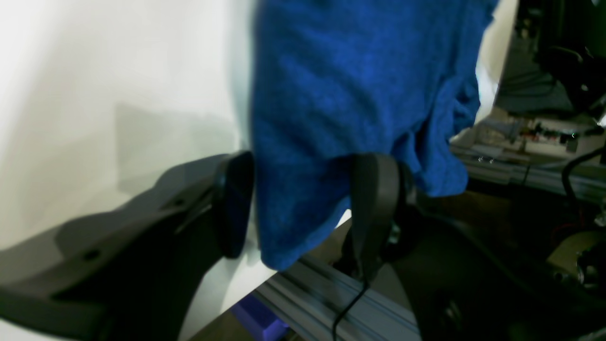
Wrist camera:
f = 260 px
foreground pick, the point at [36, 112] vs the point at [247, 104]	point at [36, 112]
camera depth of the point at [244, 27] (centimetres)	10.3
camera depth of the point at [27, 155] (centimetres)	6.9
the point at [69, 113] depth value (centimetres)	7.3
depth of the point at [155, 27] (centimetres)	8.2
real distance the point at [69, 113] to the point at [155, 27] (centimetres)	3.7
